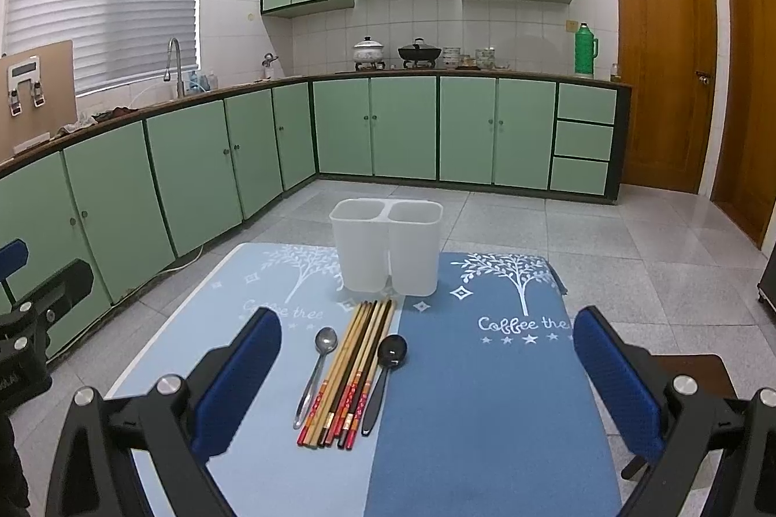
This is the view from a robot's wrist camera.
1. From the camera's view, which of the two is not the leftmost: the brown stool @ (707, 368) or the polished metal spoon @ (325, 341)?
the brown stool
2. To touch the brown stool @ (707, 368), would the camera have to travel farther than the polished metal spoon @ (325, 341) is from it?
yes
3. If the polished metal spoon @ (325, 341) is handed over to where the brown stool @ (707, 368) sits, which way does it travel in the image, left or right?
right
